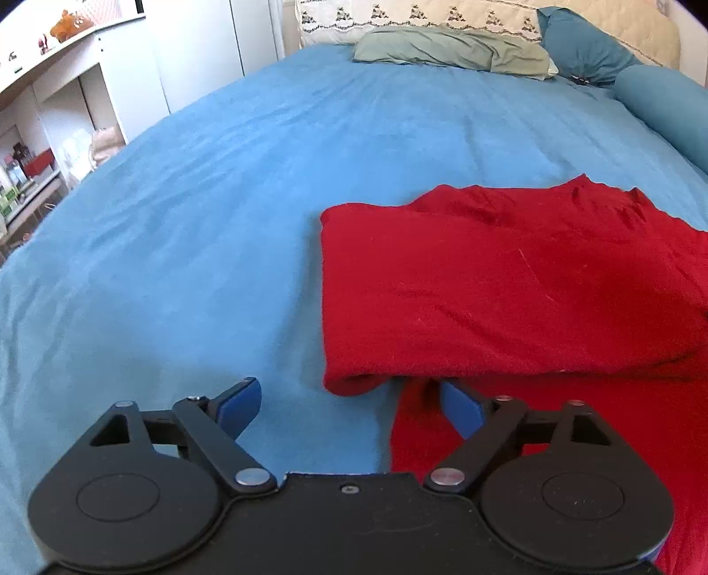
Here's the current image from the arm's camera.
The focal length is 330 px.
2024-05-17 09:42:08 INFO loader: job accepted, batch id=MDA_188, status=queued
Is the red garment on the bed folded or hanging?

Folded

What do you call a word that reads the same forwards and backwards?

A palindrome

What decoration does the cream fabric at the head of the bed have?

It has a row of small dark embroidered-looking motifs along it.

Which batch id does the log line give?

MDA_188

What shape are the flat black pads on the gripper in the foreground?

Round, like discs

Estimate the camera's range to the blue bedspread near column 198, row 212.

around 261 mm

